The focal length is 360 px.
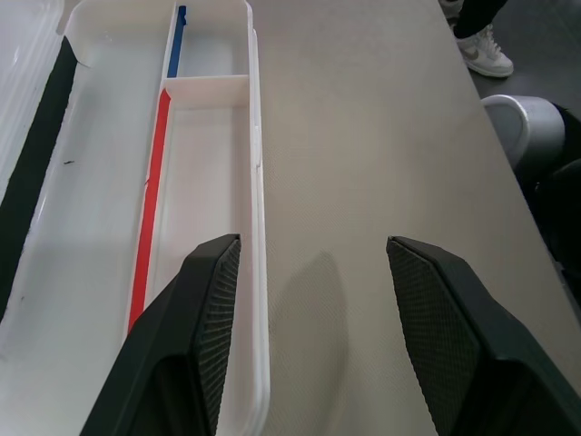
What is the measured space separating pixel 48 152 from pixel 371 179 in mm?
131

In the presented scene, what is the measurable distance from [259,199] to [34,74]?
99 millimetres

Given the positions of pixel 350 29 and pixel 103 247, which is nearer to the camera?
pixel 103 247

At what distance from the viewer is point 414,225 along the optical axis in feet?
0.47

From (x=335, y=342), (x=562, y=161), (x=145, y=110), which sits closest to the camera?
(x=335, y=342)

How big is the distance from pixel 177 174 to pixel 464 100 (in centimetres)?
14.6

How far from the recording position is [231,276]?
0.299ft

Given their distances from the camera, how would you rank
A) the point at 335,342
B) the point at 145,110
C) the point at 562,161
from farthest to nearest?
1. the point at 562,161
2. the point at 145,110
3. the point at 335,342

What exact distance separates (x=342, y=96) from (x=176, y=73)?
0.08 m

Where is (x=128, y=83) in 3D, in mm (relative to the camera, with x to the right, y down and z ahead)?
(-76, -65, 168)

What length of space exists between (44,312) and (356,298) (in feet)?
0.35

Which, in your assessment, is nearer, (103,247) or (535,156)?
(103,247)

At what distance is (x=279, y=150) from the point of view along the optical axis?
0.16 metres

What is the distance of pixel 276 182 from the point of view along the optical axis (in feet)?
0.49

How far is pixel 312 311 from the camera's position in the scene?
125 millimetres

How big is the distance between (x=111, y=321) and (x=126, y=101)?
0.328 ft

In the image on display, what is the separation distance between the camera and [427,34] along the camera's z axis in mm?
207

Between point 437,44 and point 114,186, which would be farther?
point 437,44

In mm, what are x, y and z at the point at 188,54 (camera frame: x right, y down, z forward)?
(-50, -83, 178)

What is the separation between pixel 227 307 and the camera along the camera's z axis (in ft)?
0.26

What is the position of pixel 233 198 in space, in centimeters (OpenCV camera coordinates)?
(-2.1, -0.8, 13.9)

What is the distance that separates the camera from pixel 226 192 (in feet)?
0.46

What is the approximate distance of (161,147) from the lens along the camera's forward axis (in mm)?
144
